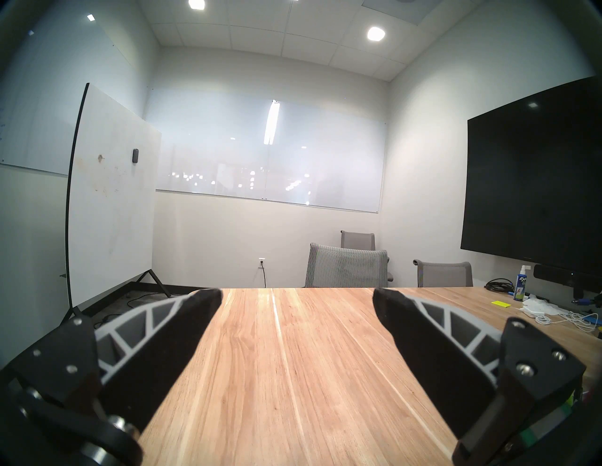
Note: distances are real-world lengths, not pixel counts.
1. How far off is point (x=476, y=149) from point (x=373, y=162)?
1.56 meters
2. For the log: distance between point (x=208, y=122) and point (x=100, y=289)?
2.07 meters
3. Which is nearer in depth, point (x=421, y=240) or point (x=498, y=229)?
point (x=498, y=229)
4. In this image, which is closer: point (x=208, y=122) or point (x=476, y=149)?
point (x=476, y=149)
5. Distance of point (x=100, y=289) from the lens?
1.55 meters
6. How much distance separates the camera from point (x=346, y=341)?
0.58 meters
7. how far away is point (x=373, y=162) from the camera in this shot
2.93 meters
8. How far is point (x=346, y=341) away from point (x=421, y=240)?
1.93 meters
